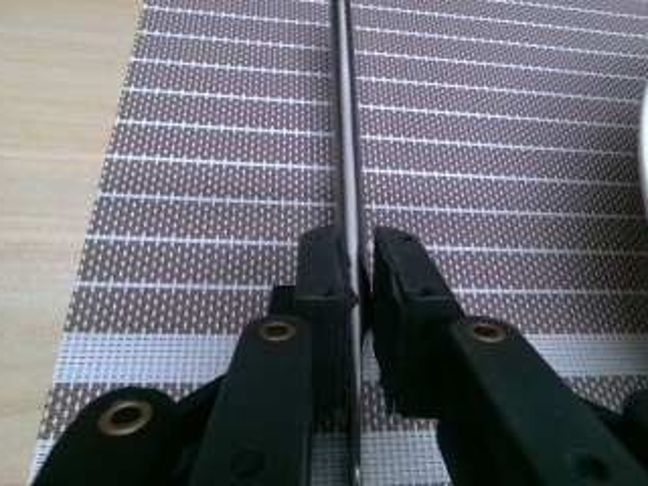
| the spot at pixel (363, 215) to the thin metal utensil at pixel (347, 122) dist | 2.5 cm |
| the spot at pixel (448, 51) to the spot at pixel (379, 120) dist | 4.7 cm |
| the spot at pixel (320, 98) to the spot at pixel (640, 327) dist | 11.7 cm |
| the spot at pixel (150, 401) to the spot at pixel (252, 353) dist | 1.5 cm |
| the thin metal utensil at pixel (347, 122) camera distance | 11.3 cm |
